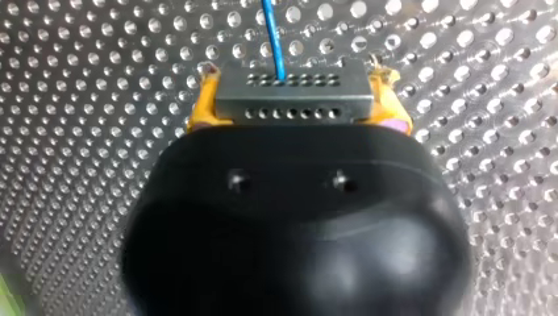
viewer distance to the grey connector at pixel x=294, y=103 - 12.2 centimeters
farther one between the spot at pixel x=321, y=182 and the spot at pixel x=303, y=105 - the spot at pixel x=303, y=105
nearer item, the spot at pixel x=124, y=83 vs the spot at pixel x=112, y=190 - the spot at pixel x=124, y=83
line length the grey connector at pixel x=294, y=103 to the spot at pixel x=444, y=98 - 15.9 centimeters
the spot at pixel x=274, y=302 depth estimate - 6.4 centimeters
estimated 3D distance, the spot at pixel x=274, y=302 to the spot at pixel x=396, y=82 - 21.4 centimeters
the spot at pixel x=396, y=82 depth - 25.0 centimeters
